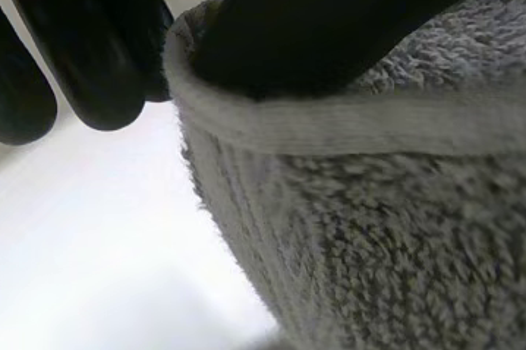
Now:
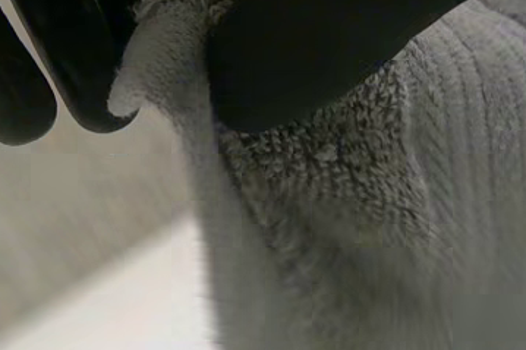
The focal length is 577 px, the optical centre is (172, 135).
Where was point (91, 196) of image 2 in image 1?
out of view
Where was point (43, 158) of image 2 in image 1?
out of view
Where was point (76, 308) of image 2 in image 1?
out of view
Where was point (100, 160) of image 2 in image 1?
out of view
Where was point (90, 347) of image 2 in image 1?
out of view
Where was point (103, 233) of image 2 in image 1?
out of view
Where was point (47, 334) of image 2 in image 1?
out of view
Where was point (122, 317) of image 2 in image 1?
out of view
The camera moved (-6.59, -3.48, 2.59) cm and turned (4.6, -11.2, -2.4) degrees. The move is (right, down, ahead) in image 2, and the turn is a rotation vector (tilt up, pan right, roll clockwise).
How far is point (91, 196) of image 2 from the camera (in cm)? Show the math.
Same point in image 1: out of view, so can't triangulate
Estimated depth ≈ 71.5 cm
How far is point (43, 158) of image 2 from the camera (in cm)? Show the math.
Same point in image 1: out of view, so can't triangulate
Estimated depth ≈ 69.2 cm
